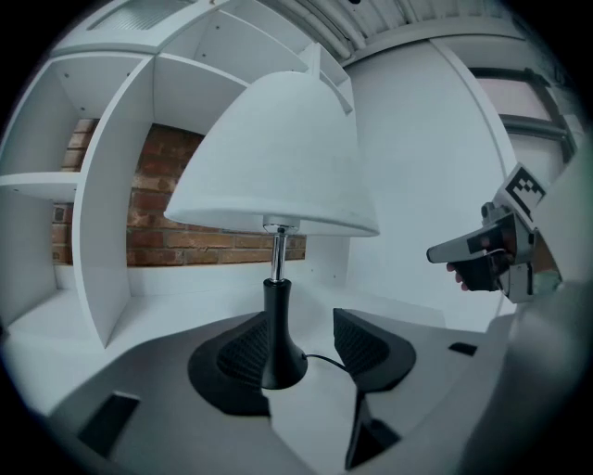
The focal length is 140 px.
**Question:** In terms of distance to the camera, which is greater: the spot at (410,270) or the spot at (177,276)?
**Answer:** The spot at (410,270)

**Question:** How far off is the spot at (248,265) from whoever took this picture?
**Answer:** About 48.3 centimetres

**Question:** Depth of the spot at (379,253) from the viewer?
**Answer:** About 48.7 centimetres

**Question:** Need depth of the spot at (266,271) from the camera.
**Answer:** About 53.5 centimetres

**Question:** Camera-to-spot at (352,280) range?
**Answer:** About 54.8 centimetres

